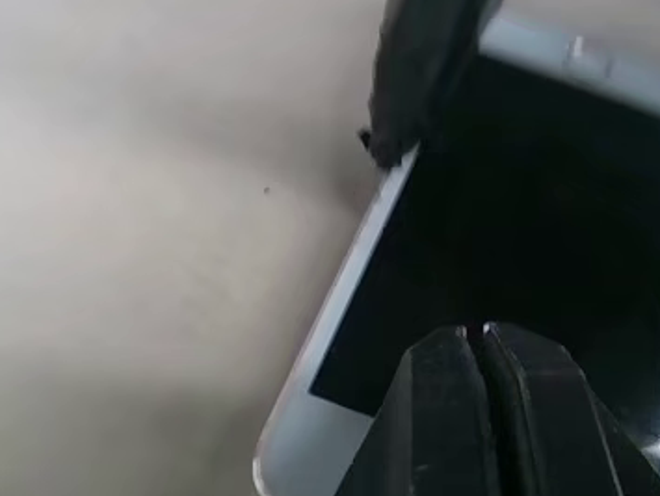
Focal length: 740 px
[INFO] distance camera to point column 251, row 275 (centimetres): 13
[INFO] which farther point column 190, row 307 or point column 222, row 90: point column 222, row 90
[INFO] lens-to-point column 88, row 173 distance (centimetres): 14
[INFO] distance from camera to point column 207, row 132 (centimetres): 15
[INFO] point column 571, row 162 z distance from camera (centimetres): 14
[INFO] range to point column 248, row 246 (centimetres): 13
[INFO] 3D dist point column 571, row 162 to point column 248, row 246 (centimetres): 6
